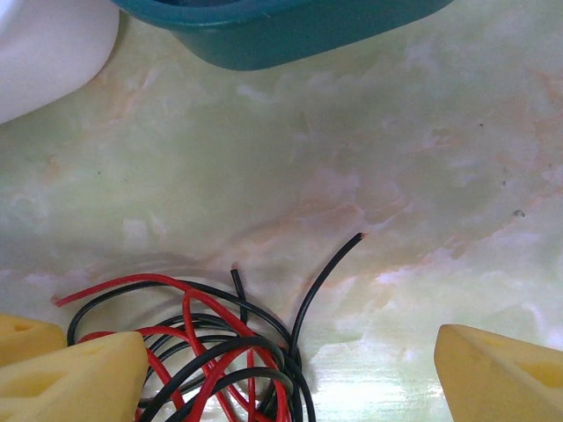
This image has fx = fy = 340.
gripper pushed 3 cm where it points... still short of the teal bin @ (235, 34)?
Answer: Yes
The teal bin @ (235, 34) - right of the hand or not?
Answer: No
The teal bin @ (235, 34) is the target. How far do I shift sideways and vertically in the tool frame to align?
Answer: 1.8 cm left, then 7.8 cm up
